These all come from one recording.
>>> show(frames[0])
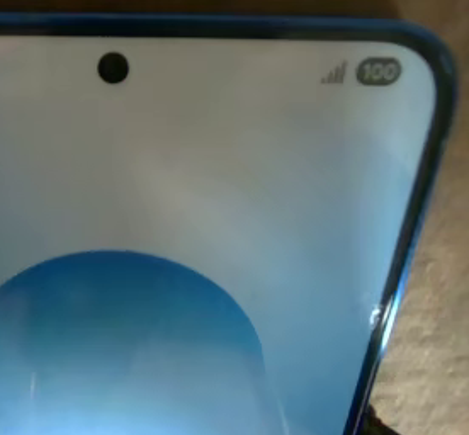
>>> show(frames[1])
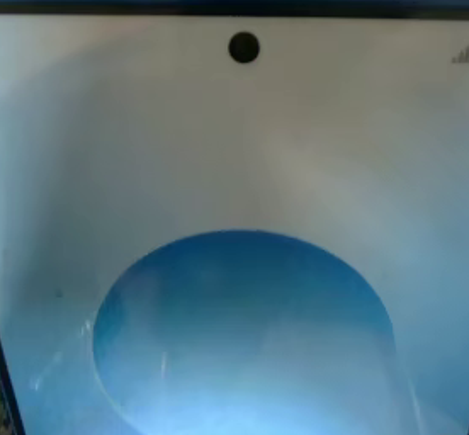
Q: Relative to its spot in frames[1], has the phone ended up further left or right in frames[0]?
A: Left
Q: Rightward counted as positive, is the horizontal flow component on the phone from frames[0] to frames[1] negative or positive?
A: Positive
